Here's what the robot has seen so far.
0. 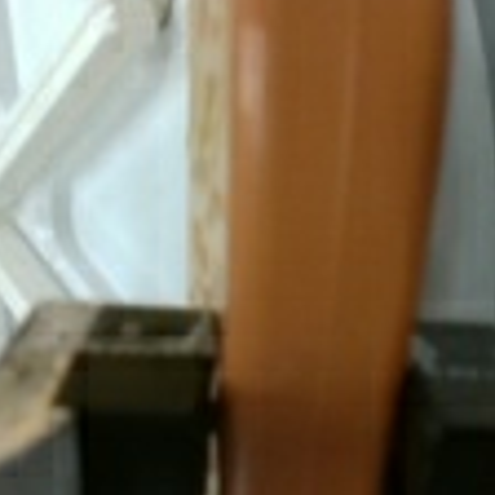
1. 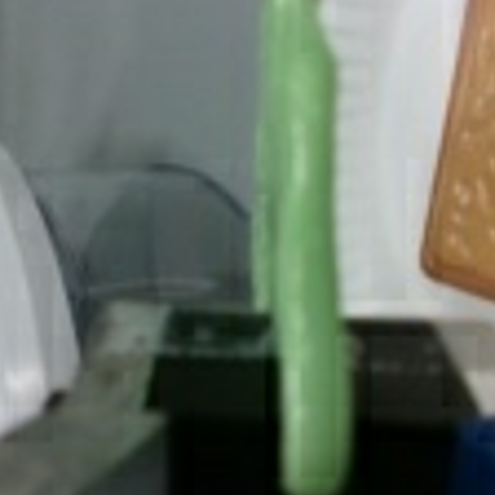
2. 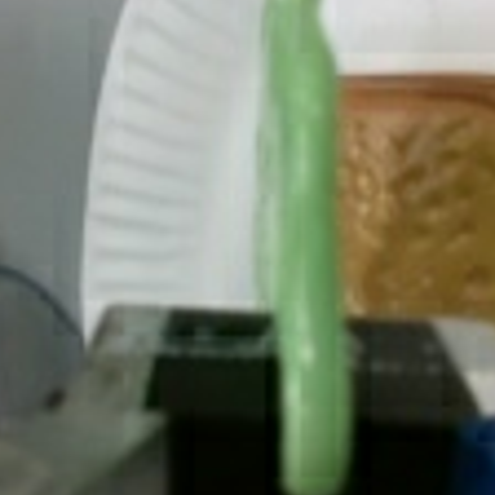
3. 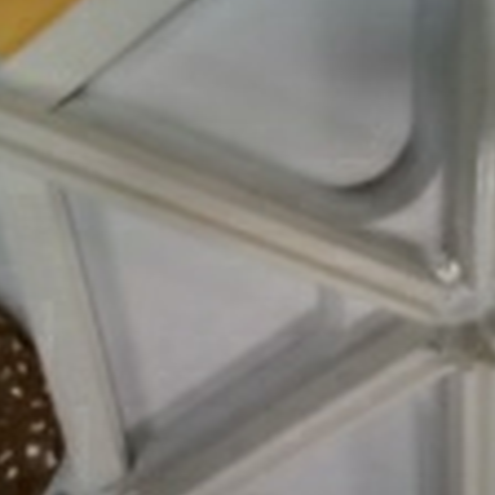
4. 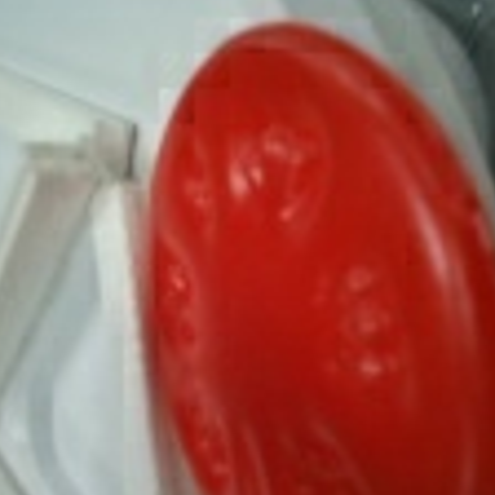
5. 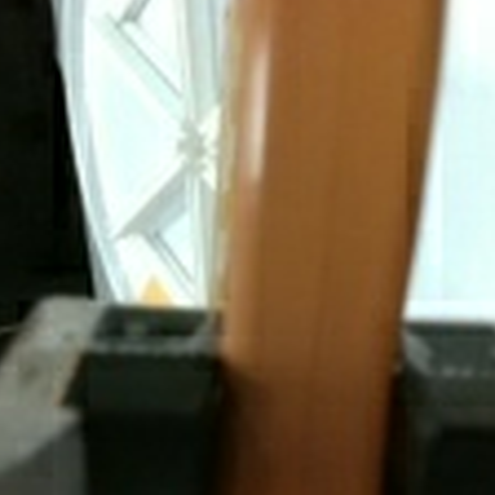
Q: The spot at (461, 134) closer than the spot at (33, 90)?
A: yes
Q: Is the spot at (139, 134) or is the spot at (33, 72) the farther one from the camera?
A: the spot at (33, 72)
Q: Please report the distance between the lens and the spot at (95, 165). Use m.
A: 0.349 meters
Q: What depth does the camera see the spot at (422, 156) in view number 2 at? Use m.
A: 0.113 meters
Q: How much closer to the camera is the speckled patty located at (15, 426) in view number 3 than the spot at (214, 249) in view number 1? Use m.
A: 0.115 meters
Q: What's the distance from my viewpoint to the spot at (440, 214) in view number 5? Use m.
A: 0.163 meters
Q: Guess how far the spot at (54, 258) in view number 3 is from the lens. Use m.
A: 0.128 meters
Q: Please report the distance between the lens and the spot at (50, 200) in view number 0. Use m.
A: 0.173 meters
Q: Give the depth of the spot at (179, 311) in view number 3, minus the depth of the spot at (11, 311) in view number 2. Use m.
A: -0.127 meters
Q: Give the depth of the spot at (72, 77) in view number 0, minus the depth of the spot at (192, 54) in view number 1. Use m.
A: -0.160 meters
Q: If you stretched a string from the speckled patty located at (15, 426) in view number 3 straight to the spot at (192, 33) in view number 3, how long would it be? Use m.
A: 0.090 meters
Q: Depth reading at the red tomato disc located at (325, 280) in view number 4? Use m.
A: 0.061 meters
